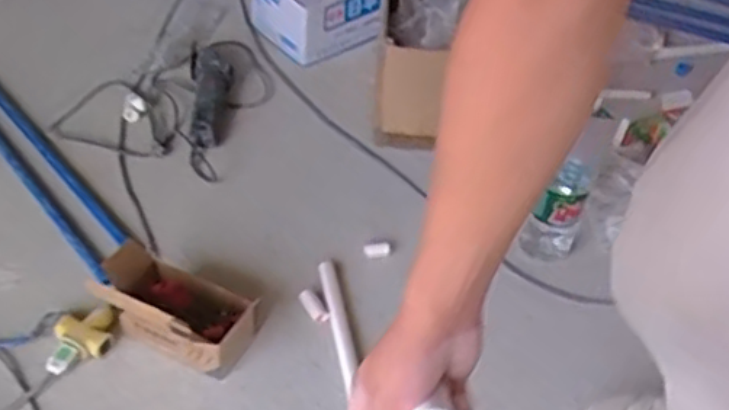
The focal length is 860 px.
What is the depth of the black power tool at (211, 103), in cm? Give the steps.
Edges: (214, 47), (209, 148)
Physical size across the view ≈ 19.9 cm
Size in pixels = √((214 - 209)² + (148 - 47)²) = 101 px
Distance from the camera = focal length × physical size / size in pixels = 860 × 19.9 / 101 = 169.4 cm
